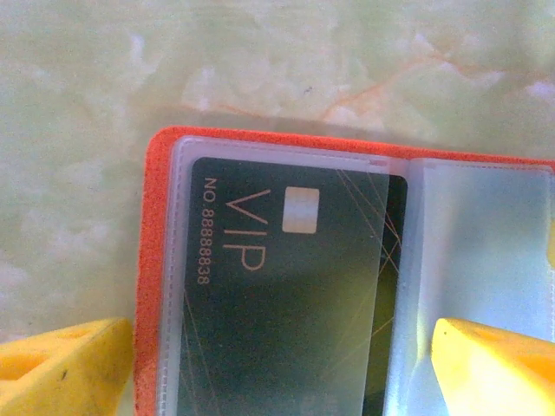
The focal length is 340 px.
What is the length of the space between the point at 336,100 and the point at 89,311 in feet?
0.299

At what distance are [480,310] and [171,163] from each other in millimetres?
101

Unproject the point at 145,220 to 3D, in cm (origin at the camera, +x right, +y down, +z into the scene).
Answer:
(-3.6, 0.3, 9.2)

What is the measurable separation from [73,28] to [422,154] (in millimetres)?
102

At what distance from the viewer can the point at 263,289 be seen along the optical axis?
93mm

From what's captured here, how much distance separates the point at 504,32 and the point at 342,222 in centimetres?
7.8

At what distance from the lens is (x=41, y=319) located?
0.301ft

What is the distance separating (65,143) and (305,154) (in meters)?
0.064

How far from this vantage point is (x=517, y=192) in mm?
102

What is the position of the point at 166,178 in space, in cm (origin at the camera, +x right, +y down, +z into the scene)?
(-2.7, -0.7, 8.3)

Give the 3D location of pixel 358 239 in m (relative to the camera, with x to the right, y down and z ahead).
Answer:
(0.023, 0.009, 0.097)

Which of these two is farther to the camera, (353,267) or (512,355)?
(353,267)

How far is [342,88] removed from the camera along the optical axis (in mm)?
98

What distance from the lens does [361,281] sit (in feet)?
0.323

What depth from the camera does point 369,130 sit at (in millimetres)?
100

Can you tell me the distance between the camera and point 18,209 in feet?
0.294

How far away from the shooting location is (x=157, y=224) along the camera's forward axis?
9.1 centimetres

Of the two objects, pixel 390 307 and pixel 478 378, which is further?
pixel 390 307

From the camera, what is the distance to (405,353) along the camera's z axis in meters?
0.103

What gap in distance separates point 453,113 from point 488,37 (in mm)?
26
